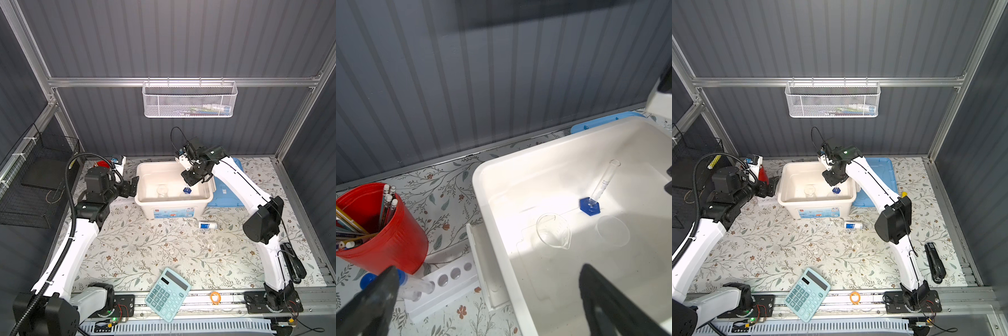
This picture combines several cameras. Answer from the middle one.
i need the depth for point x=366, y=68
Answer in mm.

343 mm.

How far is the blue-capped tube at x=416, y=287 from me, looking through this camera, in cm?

23.7 cm.

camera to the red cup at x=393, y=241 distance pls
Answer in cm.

26.1 cm.

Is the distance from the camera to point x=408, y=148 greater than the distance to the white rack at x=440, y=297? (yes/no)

Yes.

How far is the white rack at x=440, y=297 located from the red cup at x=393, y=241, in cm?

11.2 cm.

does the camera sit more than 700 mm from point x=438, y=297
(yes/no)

No.

